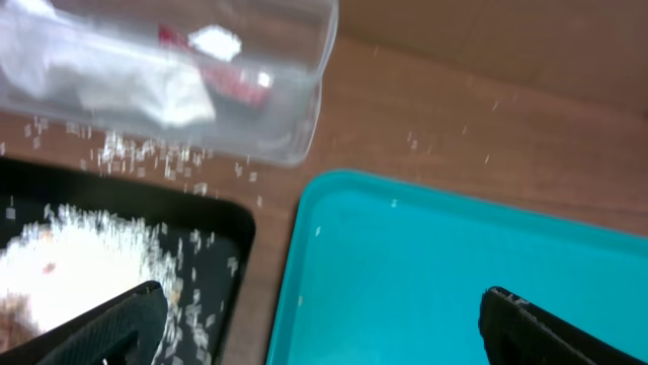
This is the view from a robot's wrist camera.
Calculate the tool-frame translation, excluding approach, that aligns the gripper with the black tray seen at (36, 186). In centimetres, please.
left by 21.2, down by 3.5
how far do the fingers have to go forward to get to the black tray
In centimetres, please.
14.4
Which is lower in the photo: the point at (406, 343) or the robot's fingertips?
the point at (406, 343)
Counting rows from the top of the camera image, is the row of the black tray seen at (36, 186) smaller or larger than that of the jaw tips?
smaller
